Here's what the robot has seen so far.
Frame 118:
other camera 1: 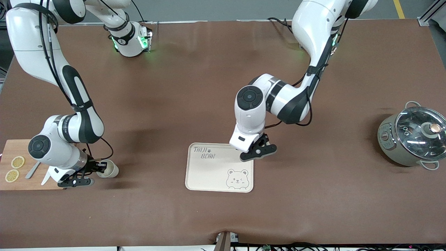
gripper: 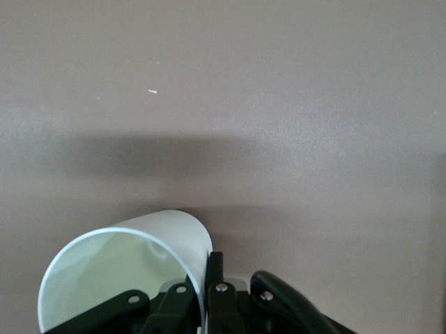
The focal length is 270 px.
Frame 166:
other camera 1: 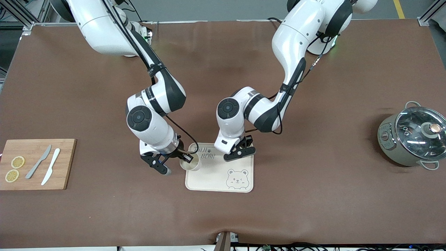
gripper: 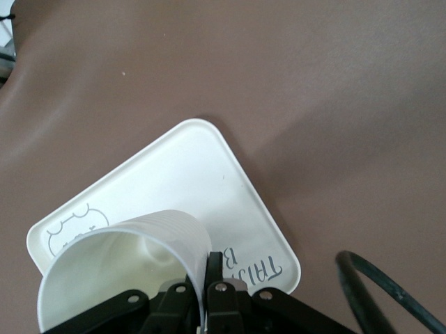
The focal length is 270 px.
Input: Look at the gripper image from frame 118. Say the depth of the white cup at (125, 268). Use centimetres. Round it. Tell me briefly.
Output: About 18 centimetres from the camera.
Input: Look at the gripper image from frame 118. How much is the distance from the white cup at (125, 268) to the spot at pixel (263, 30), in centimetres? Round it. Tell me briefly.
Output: It's about 19 centimetres.
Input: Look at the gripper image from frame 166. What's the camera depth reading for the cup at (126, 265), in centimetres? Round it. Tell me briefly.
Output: Around 18 centimetres.
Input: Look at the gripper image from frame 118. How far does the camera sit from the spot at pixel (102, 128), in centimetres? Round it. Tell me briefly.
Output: The camera is 19 centimetres from the spot at pixel (102, 128).
